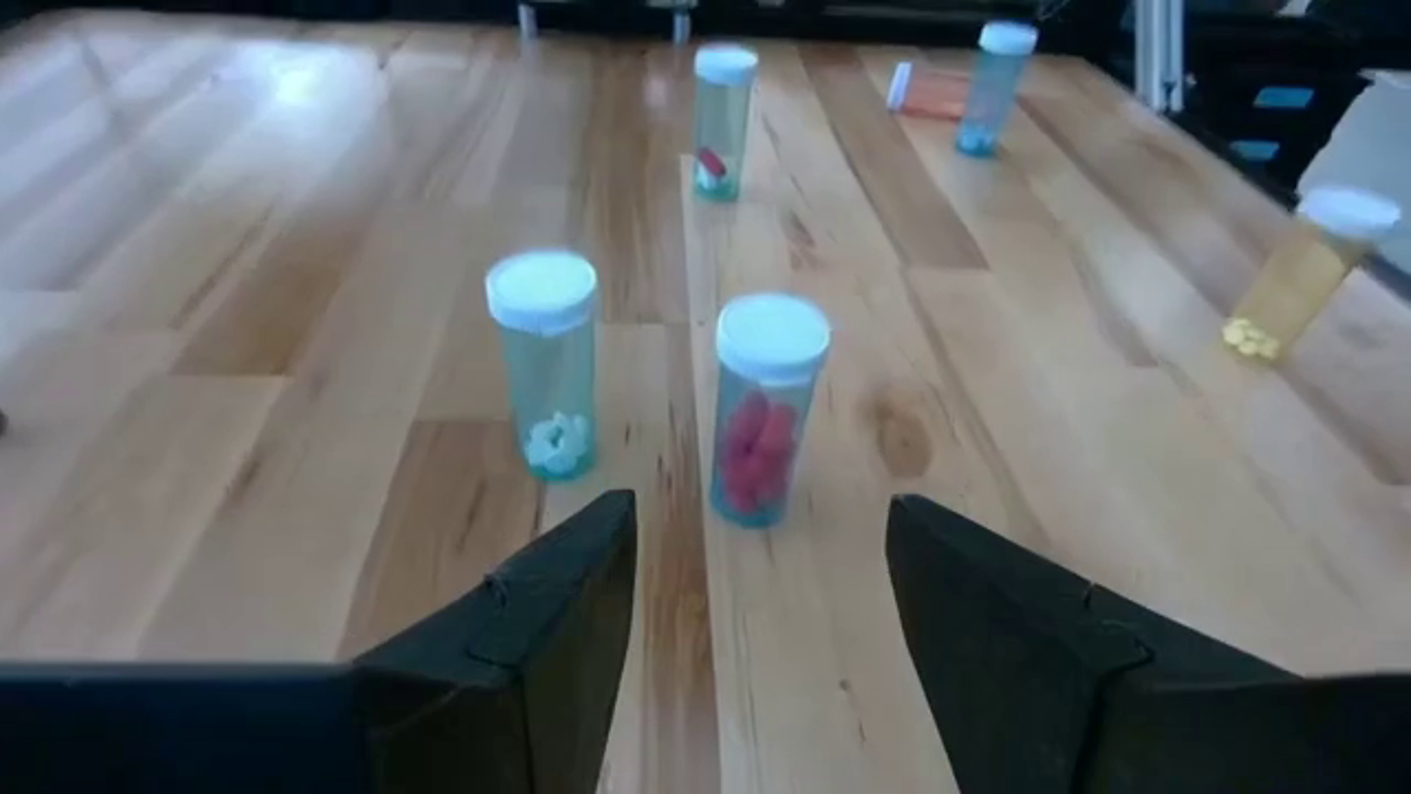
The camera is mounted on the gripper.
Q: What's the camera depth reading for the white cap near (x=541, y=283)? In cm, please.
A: Around 17.0 cm.
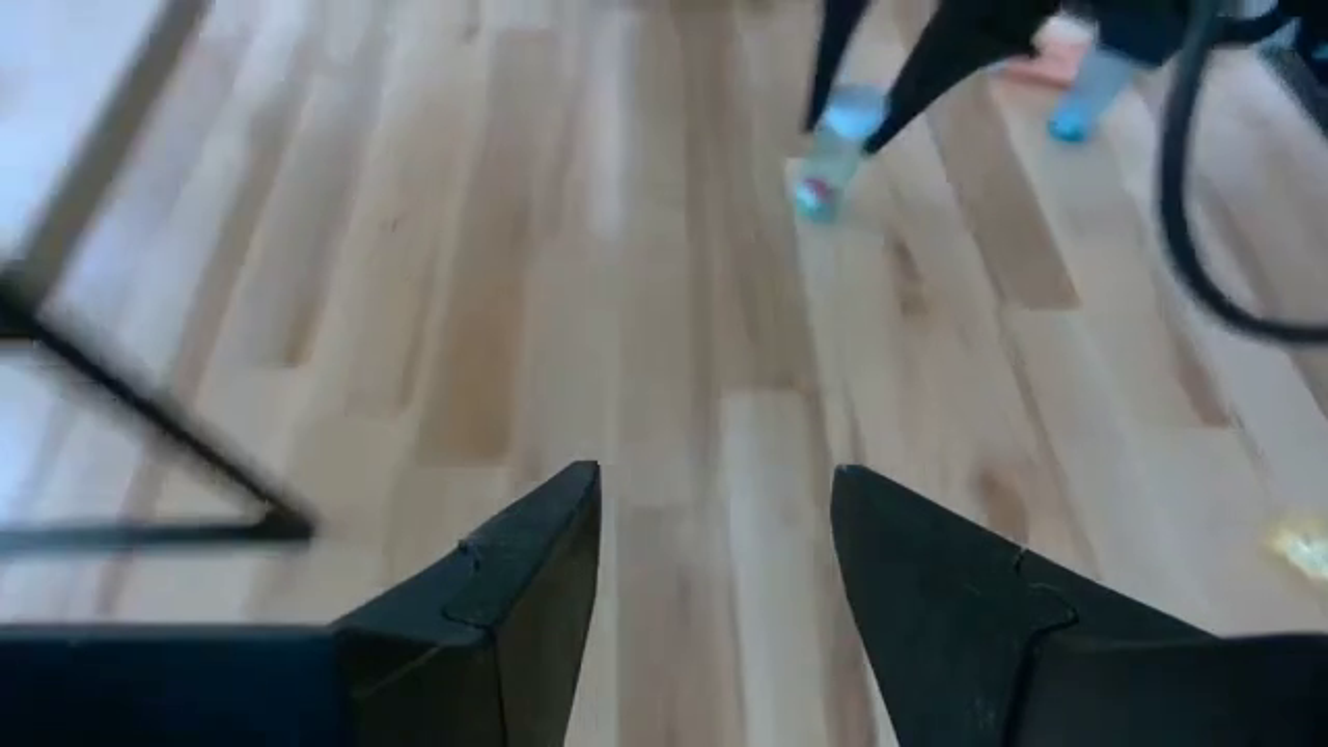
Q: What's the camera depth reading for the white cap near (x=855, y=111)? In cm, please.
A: Around 29.0 cm.
